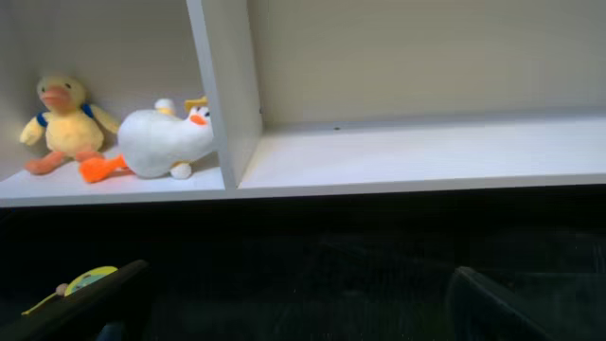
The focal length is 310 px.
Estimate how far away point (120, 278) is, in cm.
8.2
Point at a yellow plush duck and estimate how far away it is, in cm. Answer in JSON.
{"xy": [74, 135], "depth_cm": 40.7}
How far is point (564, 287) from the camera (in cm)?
28.2
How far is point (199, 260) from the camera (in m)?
0.357
